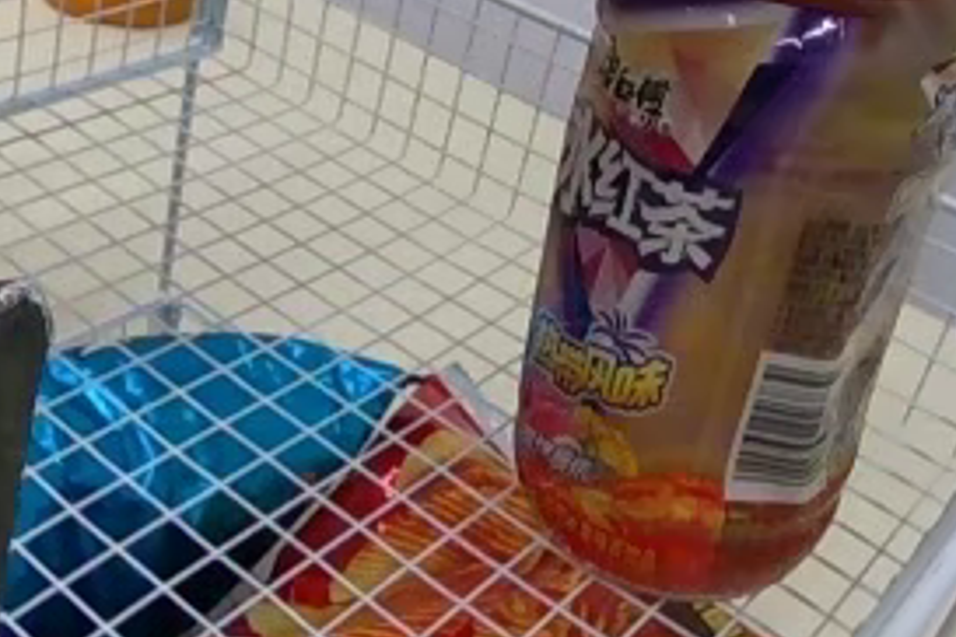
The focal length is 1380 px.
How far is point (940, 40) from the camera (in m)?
0.211
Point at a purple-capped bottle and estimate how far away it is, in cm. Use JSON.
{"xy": [775, 96], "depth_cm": 20.9}
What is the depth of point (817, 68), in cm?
20.6
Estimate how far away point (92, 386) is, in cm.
36.2
